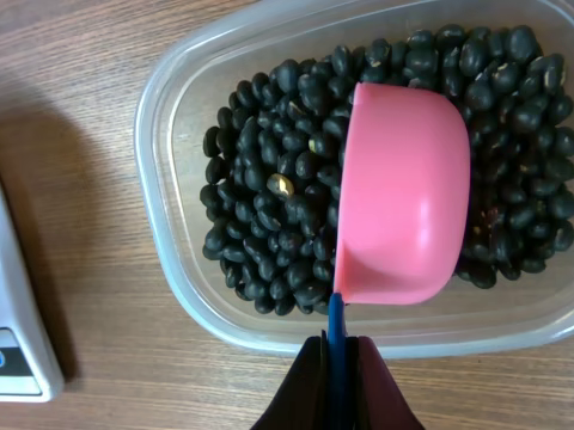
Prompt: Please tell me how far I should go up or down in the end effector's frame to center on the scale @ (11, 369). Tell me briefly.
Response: Shift 13.7 cm down.

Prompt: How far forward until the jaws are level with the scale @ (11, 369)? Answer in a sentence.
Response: The along-axis distance from the fingertips to the scale @ (11, 369) works out to 12.4 cm.

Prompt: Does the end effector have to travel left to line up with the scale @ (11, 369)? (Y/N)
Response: Y

